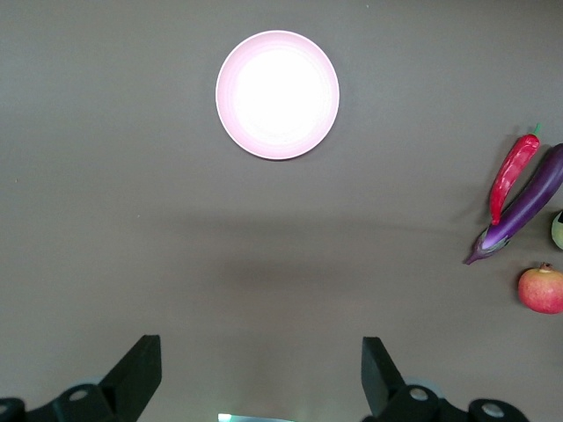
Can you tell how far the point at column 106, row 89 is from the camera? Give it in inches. 22.2 inches
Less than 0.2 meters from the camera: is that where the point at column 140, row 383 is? yes
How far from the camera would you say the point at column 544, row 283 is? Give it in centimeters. 57.0 centimeters
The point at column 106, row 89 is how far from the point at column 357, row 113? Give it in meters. 0.420 meters
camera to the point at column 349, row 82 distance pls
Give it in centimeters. 55.7 centimeters
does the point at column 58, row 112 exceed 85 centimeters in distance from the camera no
